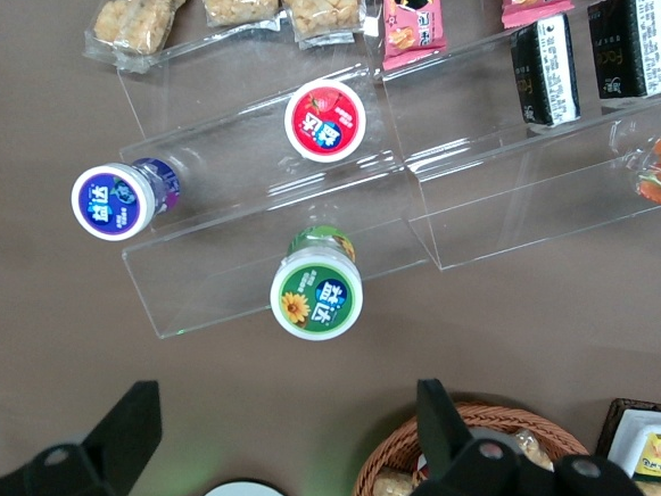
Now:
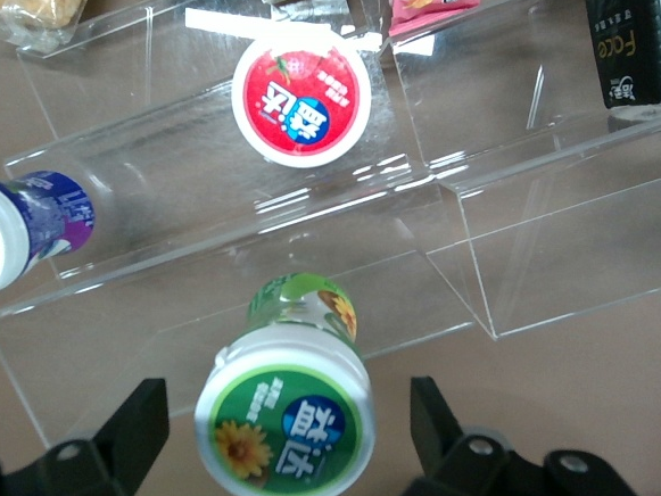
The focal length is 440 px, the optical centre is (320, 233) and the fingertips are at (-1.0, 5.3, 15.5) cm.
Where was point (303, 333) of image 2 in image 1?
[325, 249]
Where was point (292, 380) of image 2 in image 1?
[321, 271]
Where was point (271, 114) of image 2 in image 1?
[307, 131]
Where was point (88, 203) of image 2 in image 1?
[176, 180]
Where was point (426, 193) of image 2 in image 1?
[399, 178]
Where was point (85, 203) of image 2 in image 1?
[175, 180]
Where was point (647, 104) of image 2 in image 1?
[541, 124]
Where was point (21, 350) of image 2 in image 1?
[144, 271]
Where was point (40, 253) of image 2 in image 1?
[155, 211]
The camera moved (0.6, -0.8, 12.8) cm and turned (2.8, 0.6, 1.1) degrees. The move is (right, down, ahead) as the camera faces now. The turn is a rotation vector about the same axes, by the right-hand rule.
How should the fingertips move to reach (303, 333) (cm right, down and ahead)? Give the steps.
Same point in image 1: (325, 249)
Lens distortion: small
With the camera's turn undone = (325, 249) rotated by (-2.8, -0.6, -1.1) degrees = (321, 271)
Shift in y = 271 - 333 = -62 px
Pixels from centre = 271 - 233 = 38 px
Depth = (focal length * move down - pixels from centre * move ahead) / shift = (440 * (-0.8) - 38 * 12.8) / (-62) = (-352 - 486.4) / (-62) = -838.4 / (-62) = 13.5 cm
Right of the camera = (x - centre x) * depth / focal length = (303 - 320) * 13.5 / 440 = -0.5 cm
Down from the camera = (y - centre y) * depth / focal length = (333 - 233) * 13.5 / 440 = 3.1 cm
From the fingertips = (right, down, depth) - fingertips = (-0.5, 3.1, 13.5) - (-1.0, 5.3, 15.5) = (0.5, -2.2, -2.0) cm
Between the fingers? no
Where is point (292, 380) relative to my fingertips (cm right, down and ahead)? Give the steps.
Same point in image 1: (321, 271)
Lens distortion: small
With the camera's turn undone = (321, 271) rotated by (-2.8, -0.6, -1.1) degrees = (317, 293)
Shift in y = 293 - 380 = -87 px
Pixels from centre = 293 - 233 = 60 px
Depth = (focal length * move down - pixels from centre * move ahead) / shift = (440 * (-0.8) - 60 * 12.8) / (-87) = (-352 - 768) / (-87) = -1120 / (-87) = 12.9 cm
Right of the camera = (x - centre x) * depth / focal length = (292 - 320) * 12.9 / 440 = -0.8 cm
Down from the camera = (y - centre y) * depth / focal length = (380 - 233) * 12.9 / 440 = 4.3 cm
From the fingertips = (right, down, depth) - fingertips = (-0.8, 4.3, 12.9) - (-1.0, 5.3, 15.5) = (0.2, -1.0, -2.6) cm
Between the fingers? maybe
